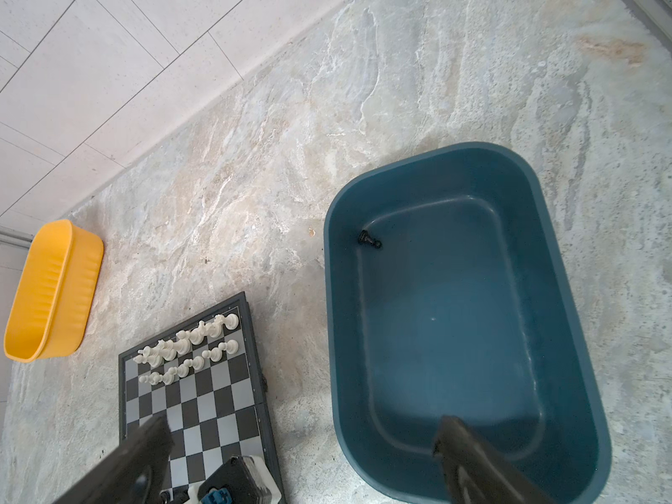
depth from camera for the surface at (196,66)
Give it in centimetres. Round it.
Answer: 48 centimetres
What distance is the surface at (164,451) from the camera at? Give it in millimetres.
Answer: 77 millimetres
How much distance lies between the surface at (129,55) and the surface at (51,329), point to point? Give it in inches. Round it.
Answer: 17 inches
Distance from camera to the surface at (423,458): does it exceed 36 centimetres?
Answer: nope
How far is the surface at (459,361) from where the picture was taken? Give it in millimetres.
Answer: 261 millimetres
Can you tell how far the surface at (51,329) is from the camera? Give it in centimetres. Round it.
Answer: 41 centimetres
